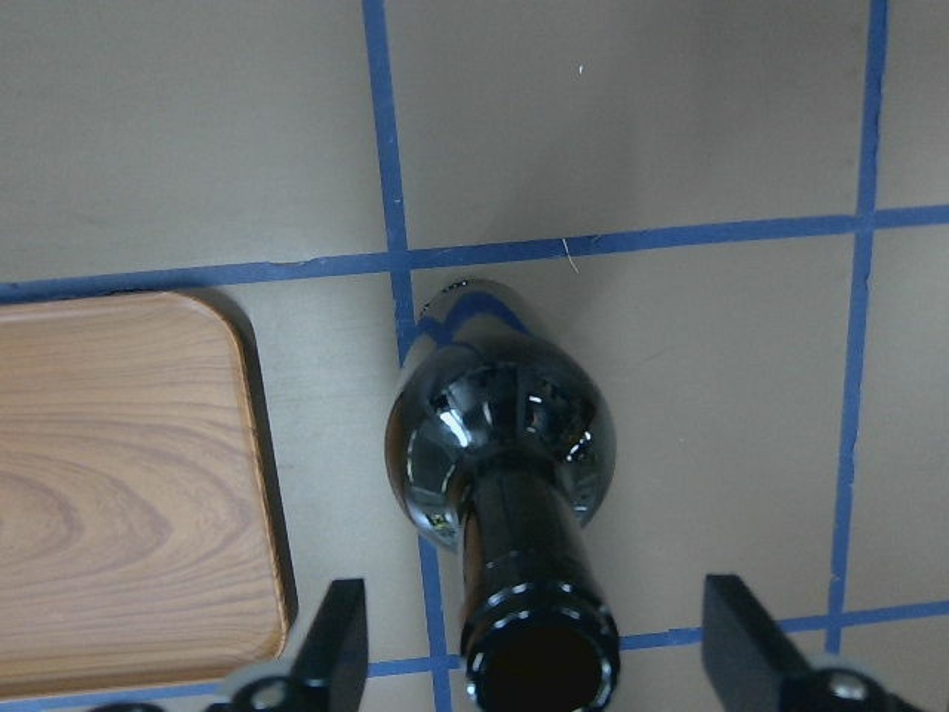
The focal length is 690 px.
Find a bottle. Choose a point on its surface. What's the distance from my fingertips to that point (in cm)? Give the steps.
Where the fingertips would meet: at (531, 604), depth: about 16.0 cm
Bottle: at (496, 430), depth: about 18.9 cm
Ahead = object depth - fingertip depth = 18.9 - 16.0 = 2.9 cm
Right of the fingertips: about -0.8 cm
Down from the fingertips: about -3.8 cm
Straight-line distance = sqrt(ahead^2 + right^2 + down^2) = sqrt(2.9^2 + (-0.8)^2 + (-3.8)^2) = 4.8 cm
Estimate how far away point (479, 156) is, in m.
0.335
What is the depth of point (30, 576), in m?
0.376
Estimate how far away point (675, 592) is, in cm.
40.5
